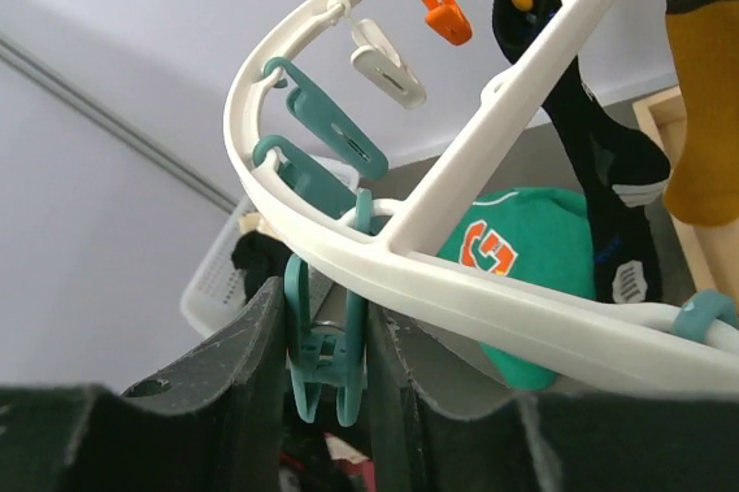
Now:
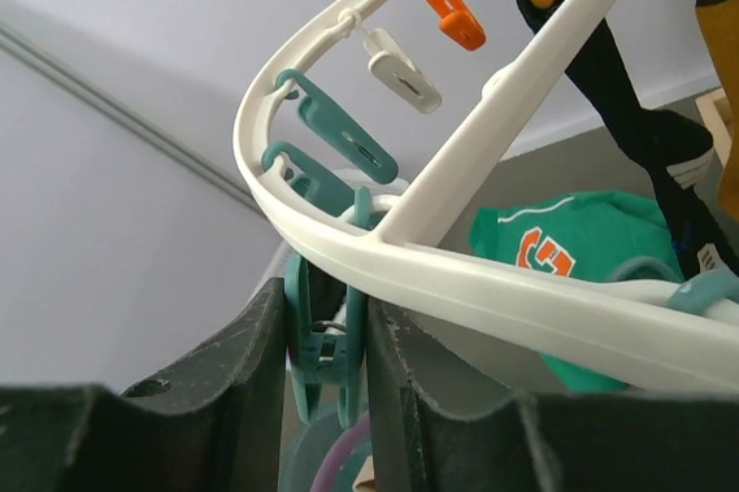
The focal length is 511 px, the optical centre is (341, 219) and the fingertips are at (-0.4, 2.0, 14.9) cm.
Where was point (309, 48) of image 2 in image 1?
[298, 35]
